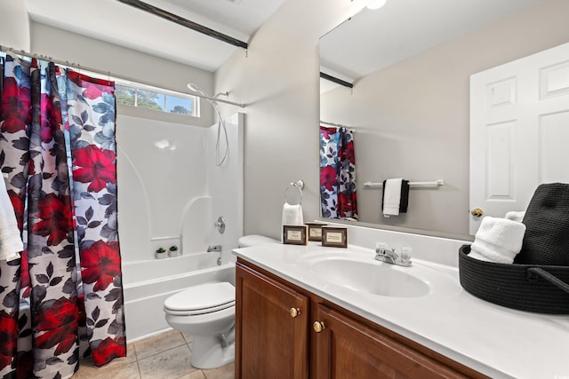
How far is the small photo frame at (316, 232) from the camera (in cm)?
141.1
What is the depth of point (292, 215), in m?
1.50
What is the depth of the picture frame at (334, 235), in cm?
131.0
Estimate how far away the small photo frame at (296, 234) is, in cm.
136.2
